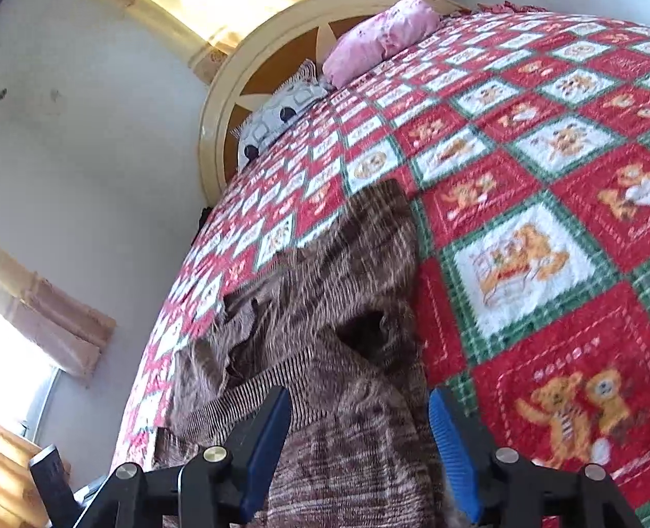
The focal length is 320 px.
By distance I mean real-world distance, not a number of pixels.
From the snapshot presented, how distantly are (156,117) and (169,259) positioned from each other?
3.278 feet

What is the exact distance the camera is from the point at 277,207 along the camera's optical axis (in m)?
0.60

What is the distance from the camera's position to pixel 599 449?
69mm

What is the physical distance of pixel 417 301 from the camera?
7.64 inches

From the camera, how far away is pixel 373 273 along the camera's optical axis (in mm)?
239

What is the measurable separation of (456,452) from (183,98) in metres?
2.11

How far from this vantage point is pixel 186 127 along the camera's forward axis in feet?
5.70

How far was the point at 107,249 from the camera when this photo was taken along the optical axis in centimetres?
170.6

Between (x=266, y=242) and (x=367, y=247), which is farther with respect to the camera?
(x=266, y=242)

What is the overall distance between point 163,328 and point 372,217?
729 mm

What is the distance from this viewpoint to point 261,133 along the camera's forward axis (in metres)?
1.43

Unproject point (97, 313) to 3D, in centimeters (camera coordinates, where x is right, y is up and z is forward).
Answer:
(-127.6, -21.4, 140.3)

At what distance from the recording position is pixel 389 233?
0.833 feet

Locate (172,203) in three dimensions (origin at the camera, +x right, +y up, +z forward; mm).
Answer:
(-1103, 462, 2069)

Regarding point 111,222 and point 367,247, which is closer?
point 367,247

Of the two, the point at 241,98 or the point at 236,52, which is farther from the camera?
the point at 241,98

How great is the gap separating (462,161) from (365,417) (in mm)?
249
